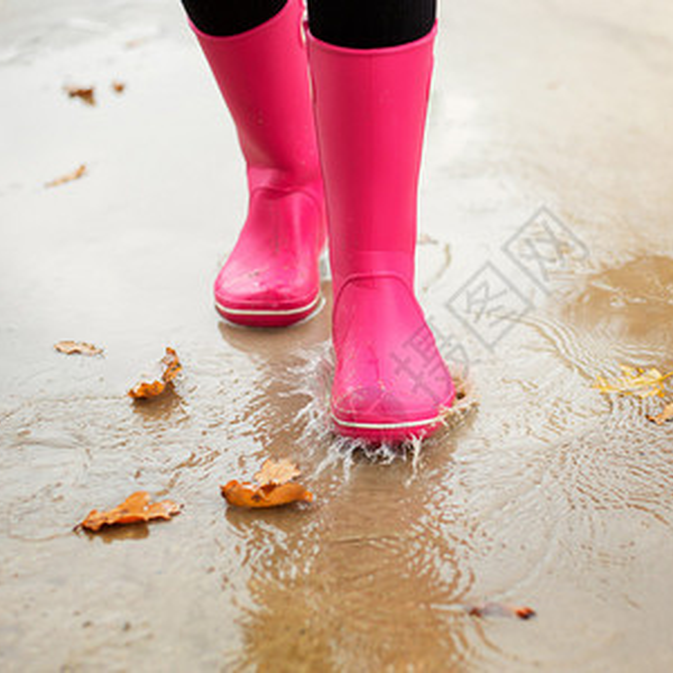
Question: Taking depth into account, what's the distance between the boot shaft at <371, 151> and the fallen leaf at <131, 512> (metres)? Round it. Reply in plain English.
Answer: Straight-line distance, the boot shaft at <371, 151> to the fallen leaf at <131, 512>: 0.4 m.

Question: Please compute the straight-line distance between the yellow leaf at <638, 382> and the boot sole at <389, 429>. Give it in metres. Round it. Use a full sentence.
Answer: Taking depth into account, the yellow leaf at <638, 382> and the boot sole at <389, 429> are 0.3 m apart.

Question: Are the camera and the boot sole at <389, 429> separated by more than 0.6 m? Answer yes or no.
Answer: yes

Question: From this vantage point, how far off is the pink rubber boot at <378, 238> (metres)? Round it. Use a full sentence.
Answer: Measured from the camera, the pink rubber boot at <378, 238> is 1.2 m away.

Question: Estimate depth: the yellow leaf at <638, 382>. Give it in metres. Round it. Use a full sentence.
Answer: Seen from the camera, the yellow leaf at <638, 382> lies at a depth of 1.3 m.

